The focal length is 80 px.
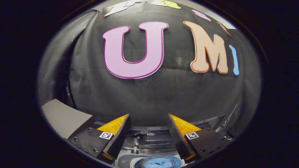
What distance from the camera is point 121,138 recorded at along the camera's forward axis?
7.4cm

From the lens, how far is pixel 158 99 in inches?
13.02

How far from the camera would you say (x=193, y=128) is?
3.33 inches

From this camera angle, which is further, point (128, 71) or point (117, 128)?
point (128, 71)

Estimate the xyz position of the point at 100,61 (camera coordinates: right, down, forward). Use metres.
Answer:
(-0.252, -0.150, 0.301)

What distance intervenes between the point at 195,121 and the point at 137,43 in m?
0.557

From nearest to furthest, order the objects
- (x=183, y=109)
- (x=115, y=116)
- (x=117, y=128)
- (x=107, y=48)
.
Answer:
(x=117, y=128) → (x=107, y=48) → (x=183, y=109) → (x=115, y=116)

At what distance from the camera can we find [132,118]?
381mm

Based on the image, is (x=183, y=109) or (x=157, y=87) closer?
(x=157, y=87)

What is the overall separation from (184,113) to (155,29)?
46.5 centimetres

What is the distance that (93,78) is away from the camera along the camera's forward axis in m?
0.337

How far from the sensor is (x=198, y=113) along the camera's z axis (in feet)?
1.152

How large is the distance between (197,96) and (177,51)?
0.827ft

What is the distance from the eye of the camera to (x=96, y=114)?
0.419 m

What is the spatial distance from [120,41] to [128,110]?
38.8 cm

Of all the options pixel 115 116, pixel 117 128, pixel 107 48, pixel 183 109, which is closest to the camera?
pixel 117 128

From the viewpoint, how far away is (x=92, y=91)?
36.5 cm

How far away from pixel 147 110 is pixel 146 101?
52 mm

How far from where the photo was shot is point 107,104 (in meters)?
0.380

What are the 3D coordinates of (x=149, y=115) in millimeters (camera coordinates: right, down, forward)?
(-11, 161, 362)

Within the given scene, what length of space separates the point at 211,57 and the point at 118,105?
21.27 inches

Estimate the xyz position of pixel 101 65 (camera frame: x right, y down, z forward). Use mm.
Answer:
(-244, -126, 307)

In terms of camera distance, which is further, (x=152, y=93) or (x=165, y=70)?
(x=152, y=93)
